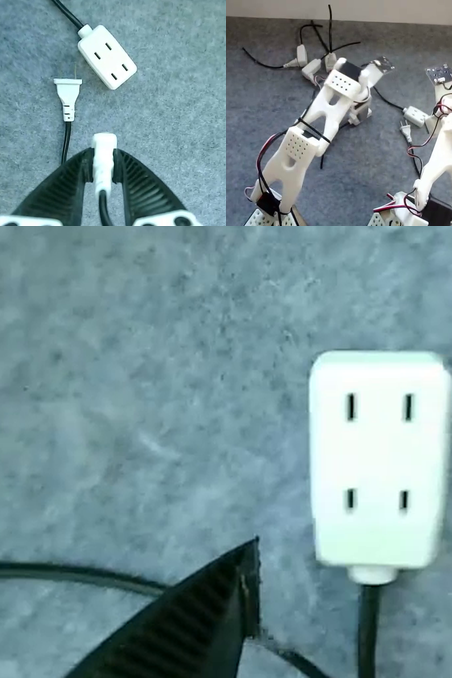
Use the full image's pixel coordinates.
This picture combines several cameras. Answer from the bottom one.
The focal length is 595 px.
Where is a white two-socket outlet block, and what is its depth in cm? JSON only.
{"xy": [382, 460], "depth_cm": 13.2}
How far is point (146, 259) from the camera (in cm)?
14.0
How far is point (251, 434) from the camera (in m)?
0.152
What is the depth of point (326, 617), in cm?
16.8
